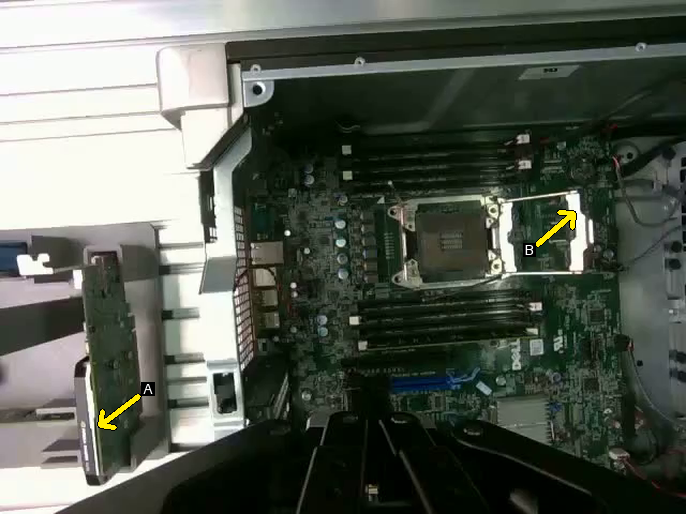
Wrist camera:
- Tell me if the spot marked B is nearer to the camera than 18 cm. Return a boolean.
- false
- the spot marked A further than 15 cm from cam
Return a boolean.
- true
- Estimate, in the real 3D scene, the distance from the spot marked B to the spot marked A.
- 37.2 cm
